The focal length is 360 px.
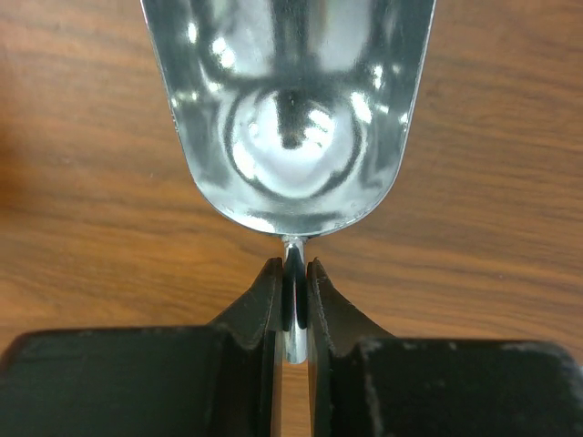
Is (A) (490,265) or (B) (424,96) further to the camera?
(A) (490,265)

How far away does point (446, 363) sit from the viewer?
0.032 meters

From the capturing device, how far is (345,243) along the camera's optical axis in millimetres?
165

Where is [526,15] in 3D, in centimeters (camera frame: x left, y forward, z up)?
(-6.9, 10.7, 6.3)

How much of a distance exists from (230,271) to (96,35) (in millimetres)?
111

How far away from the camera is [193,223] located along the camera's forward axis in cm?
15.9

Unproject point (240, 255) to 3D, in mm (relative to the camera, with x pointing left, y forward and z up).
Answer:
(28, 171, -15)

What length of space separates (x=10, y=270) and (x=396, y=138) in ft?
0.639

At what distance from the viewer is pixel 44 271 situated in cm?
17.9

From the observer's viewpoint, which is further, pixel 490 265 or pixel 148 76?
pixel 490 265

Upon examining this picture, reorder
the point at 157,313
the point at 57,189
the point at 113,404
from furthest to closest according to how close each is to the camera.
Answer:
the point at 157,313 > the point at 57,189 > the point at 113,404

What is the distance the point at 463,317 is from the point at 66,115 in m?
0.212

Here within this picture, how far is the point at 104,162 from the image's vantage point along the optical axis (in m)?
0.139

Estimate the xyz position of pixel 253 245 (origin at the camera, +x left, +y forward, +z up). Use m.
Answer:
(0.021, 0.166, -0.010)

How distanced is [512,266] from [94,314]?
0.736 ft

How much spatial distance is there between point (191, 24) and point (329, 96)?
1.70 inches

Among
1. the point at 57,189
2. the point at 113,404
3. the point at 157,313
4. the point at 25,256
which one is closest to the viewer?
the point at 113,404

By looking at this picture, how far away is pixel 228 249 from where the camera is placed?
0.168 metres

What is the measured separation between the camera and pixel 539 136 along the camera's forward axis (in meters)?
0.132

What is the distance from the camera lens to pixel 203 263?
0.174 metres

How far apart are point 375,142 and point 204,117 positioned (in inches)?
2.12

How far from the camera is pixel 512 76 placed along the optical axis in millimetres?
118

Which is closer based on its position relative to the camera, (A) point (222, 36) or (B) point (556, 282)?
(A) point (222, 36)
